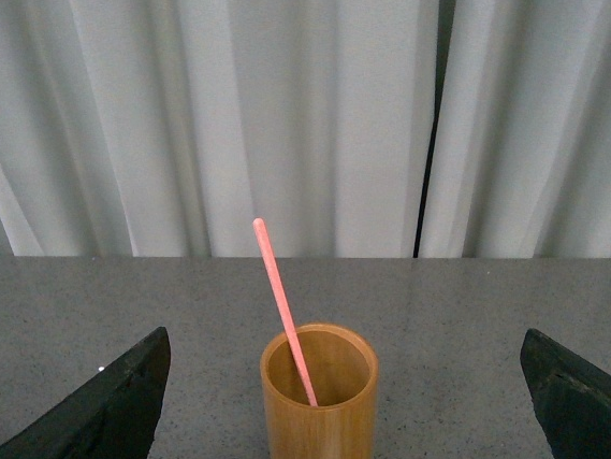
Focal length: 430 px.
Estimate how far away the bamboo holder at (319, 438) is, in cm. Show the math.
True size ~ 7.3 cm
Edges: (265, 409), (374, 409)
Size in the image = 374 - 265 = 109 px
Distance from the camera = focal length * true size / size in the image = 430 * 7.3 / 109 = 28.8 cm
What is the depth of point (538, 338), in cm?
9.4
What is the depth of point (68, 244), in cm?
68.3
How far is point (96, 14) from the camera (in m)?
0.482
